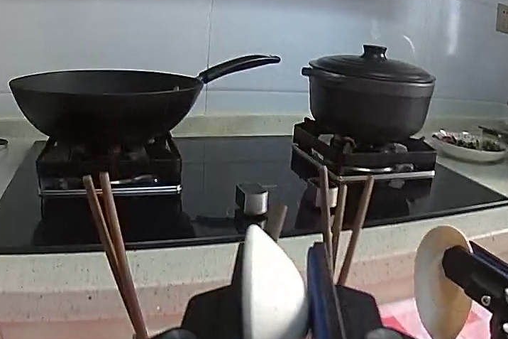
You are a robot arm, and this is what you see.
[request] To push the black pot @ (369, 97) aside, should the gripper travel along the left or right part of the frame?
[reply] Right.
[request] If every pixel's y were replaced by height minus y, which side would the black pot @ (369, 97) land on, right or left?
[reply] Right.
